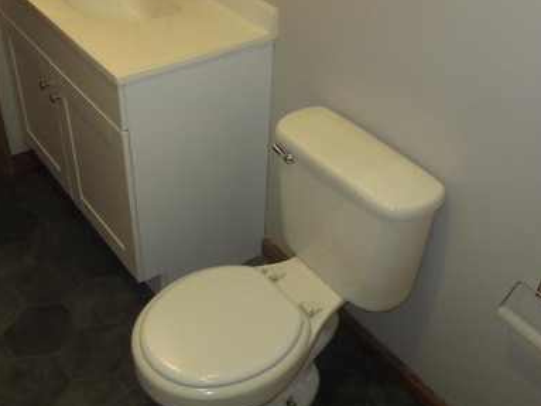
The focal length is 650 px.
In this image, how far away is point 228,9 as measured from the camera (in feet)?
5.83

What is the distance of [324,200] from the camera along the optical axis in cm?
149

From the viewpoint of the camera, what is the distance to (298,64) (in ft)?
5.45

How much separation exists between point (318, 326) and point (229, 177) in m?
0.55

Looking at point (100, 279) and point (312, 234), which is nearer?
point (312, 234)

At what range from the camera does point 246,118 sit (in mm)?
1794

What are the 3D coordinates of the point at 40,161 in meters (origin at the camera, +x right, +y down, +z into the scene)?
(-0.89, -0.16, 2.48)

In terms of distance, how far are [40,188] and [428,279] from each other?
58.6 inches

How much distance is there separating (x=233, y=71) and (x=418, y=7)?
0.55 metres

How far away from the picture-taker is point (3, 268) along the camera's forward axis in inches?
82.3

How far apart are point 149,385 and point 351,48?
87 cm

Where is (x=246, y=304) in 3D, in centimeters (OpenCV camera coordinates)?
(-5, 23, 149)

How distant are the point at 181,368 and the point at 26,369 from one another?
0.69 m

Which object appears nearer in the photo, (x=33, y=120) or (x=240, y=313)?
(x=240, y=313)

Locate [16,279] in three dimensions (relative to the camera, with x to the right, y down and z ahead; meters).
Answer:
(-0.80, 0.24, 2.06)

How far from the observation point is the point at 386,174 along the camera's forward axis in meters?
1.39

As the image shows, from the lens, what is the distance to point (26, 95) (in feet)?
7.14

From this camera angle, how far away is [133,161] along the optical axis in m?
1.62

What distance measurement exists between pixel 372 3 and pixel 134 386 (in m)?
1.19

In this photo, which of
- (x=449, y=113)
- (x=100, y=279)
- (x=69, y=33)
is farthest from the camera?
(x=100, y=279)

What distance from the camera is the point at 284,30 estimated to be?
5.43 ft

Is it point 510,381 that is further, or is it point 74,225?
point 74,225

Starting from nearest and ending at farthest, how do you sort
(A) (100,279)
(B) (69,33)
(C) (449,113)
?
(C) (449,113) < (B) (69,33) < (A) (100,279)
